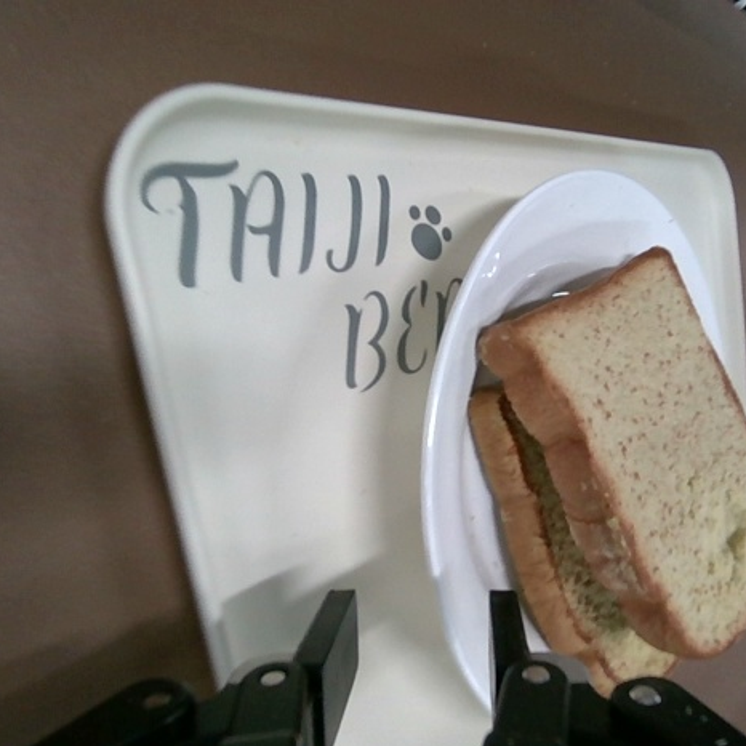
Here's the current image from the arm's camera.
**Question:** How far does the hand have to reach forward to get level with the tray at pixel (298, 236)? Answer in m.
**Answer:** About 0.025 m, forward only.

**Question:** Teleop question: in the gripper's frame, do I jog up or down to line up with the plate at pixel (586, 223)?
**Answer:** The gripper should go up.

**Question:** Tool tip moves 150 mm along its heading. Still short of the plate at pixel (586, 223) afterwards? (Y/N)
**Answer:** N

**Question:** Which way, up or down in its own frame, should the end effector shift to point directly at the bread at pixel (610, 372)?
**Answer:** The gripper should go up.

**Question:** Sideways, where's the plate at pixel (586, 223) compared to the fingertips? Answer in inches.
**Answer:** It's 2.4 in to the right.

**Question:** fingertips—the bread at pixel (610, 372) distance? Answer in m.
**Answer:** About 0.103 m from the bread at pixel (610, 372).

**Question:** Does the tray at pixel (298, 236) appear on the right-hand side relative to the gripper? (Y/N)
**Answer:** N

